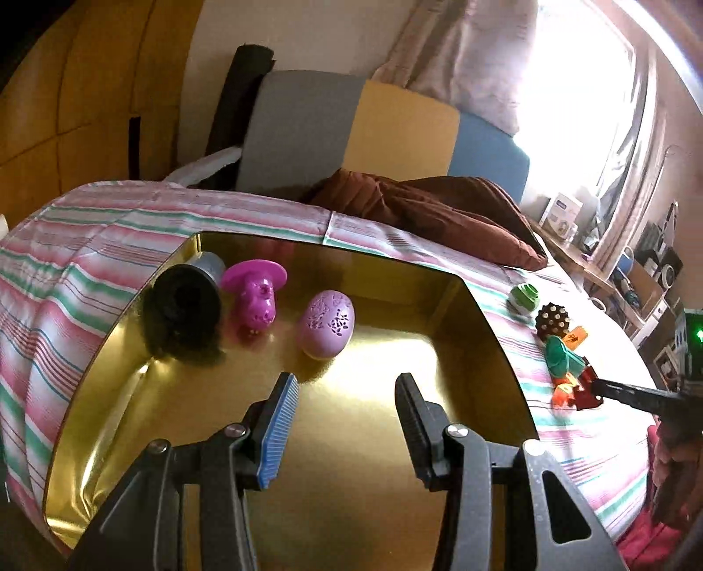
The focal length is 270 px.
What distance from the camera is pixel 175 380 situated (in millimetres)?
164

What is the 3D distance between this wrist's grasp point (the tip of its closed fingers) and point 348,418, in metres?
0.067

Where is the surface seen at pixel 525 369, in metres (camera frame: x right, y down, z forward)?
(0.215, 0.075, 0.266)

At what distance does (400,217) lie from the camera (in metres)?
0.467

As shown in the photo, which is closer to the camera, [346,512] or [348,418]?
[346,512]

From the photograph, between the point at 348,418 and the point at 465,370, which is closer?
the point at 348,418

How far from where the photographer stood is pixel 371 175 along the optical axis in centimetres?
66.6

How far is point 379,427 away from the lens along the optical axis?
18.0cm

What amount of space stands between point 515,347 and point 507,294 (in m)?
0.137

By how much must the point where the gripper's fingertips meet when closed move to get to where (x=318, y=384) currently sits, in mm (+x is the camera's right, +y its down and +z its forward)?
(-20, 24, 66)

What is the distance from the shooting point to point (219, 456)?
0.061 meters

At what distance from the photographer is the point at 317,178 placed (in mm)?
879

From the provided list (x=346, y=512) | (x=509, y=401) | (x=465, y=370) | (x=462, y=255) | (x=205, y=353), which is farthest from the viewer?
(x=462, y=255)

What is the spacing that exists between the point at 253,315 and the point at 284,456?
0.106 meters

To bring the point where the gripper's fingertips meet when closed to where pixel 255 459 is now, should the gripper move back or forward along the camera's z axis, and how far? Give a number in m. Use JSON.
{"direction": "back", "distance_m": 0.064}

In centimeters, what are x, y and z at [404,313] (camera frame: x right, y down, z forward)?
(6.1, 0.7, 27.9)

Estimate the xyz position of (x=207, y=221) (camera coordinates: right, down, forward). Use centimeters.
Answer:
(-20.1, -12.4, 34.4)

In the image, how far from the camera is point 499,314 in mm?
342

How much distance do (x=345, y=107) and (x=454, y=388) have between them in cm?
93.8

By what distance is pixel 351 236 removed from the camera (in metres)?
0.392

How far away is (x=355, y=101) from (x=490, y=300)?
82.4 centimetres

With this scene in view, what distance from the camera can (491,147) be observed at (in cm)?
80.3

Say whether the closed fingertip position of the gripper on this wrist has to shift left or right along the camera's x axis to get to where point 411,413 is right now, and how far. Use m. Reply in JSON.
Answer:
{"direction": "right", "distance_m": 0.023}

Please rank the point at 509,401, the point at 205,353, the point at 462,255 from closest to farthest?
the point at 509,401, the point at 205,353, the point at 462,255

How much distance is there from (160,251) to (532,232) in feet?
2.275

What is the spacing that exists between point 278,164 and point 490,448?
1.001 metres
